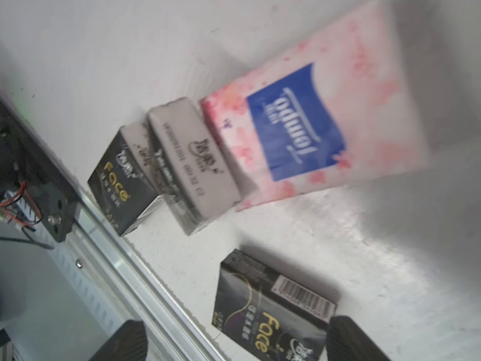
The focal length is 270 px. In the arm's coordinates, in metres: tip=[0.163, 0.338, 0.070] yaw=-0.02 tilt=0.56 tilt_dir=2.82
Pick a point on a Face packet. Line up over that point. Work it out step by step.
Face packet: at (267, 318)
Going straight down, the gripper lands at: (278, 247)
Offset right in the picture ≈ 0.002 m
Offset up in the picture ≈ -0.028 m
Picture right, in the arm's axes = (cos(yaw), sin(yaw)) = (cos(-0.02), sin(-0.02)) = (1.000, -0.020)
Picture up, in the arm's axes = (-sin(yaw), cos(yaw)) = (0.020, 1.000)
Move = offset right × picture right + offset up × picture up = 0.002 × (1.000, -0.020) + (-0.028) × (0.020, 1.000) = (0.001, -0.028) m
Goal = tip + move = (0.163, 0.338) + (0.001, -0.028) = (0.164, 0.310) m
Distance to move = √(0.001² + (-0.028)²) = 0.028 m
Lined up before the move (within 0.02 m)? 0.028 ≥ 0.02, so no
